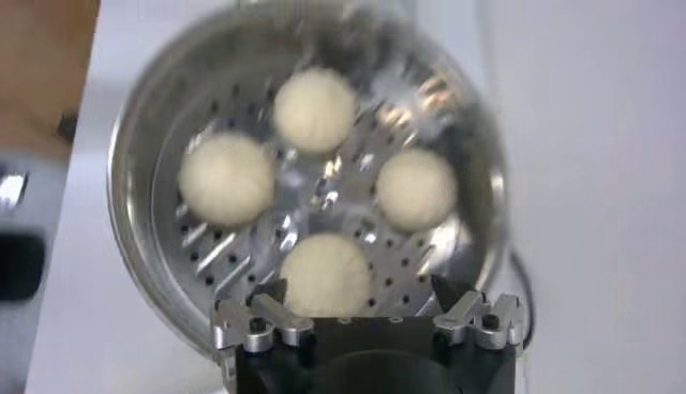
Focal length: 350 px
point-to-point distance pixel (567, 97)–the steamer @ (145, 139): 0.625 meters
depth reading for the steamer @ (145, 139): 0.264 meters
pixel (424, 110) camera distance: 0.339 meters
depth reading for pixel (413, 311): 0.307 meters
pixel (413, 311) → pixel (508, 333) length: 0.162 meters
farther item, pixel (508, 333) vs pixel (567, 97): pixel (567, 97)
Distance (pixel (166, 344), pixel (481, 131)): 0.402 meters
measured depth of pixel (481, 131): 0.312 meters
